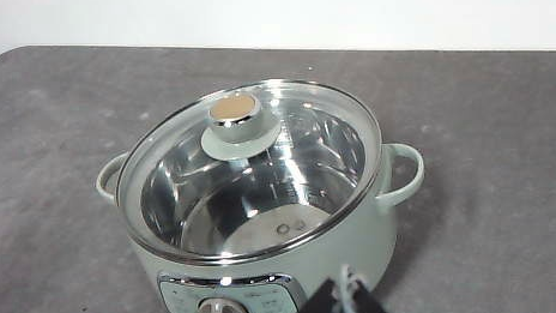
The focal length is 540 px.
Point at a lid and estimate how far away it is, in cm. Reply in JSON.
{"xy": [251, 169], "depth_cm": 56.6}
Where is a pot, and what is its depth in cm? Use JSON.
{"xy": [257, 192], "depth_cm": 59.0}
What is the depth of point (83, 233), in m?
0.640
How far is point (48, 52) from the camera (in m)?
1.006
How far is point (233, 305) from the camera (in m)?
0.419
